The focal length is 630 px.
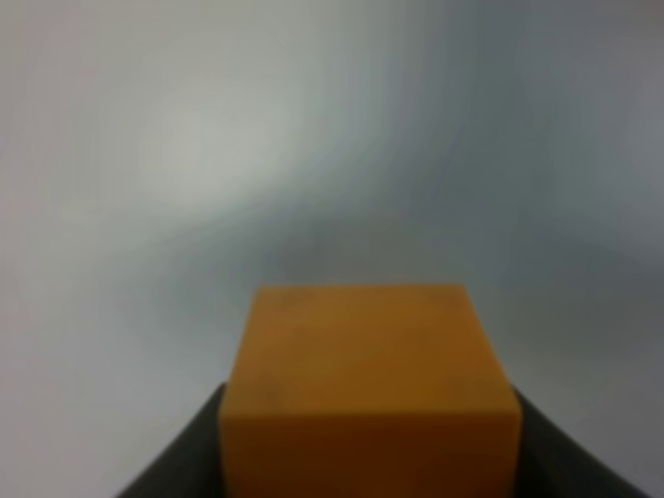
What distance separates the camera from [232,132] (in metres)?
0.177

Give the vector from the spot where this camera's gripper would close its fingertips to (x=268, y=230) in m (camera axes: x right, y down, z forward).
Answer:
(-0.022, -0.035, 0.064)

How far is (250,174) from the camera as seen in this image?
0.590 feet

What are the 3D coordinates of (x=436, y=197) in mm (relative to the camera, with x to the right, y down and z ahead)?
(29, -15, 181)

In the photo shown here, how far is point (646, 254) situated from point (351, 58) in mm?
102

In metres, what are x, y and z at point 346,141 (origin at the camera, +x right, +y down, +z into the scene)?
(0.003, -0.031, 0.178)

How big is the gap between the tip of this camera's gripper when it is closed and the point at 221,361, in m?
0.080

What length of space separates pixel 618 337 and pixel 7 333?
0.598 feet

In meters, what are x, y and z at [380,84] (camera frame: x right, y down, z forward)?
(0.013, -0.046, 0.175)

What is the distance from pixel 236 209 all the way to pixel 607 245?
0.354ft

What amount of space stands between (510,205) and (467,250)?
0.018m

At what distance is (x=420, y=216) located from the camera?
0.183 metres

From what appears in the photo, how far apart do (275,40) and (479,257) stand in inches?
3.31

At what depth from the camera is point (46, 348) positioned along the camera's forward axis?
19.1 centimetres

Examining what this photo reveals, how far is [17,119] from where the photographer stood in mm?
175

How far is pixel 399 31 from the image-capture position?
173mm

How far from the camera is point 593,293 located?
0.188 m

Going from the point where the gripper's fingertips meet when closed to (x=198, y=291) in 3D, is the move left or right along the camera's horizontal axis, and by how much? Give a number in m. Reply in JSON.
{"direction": "left", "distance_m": 0.043}

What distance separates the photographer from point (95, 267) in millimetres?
186

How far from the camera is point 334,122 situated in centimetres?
17.7

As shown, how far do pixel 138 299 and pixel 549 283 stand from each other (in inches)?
4.78
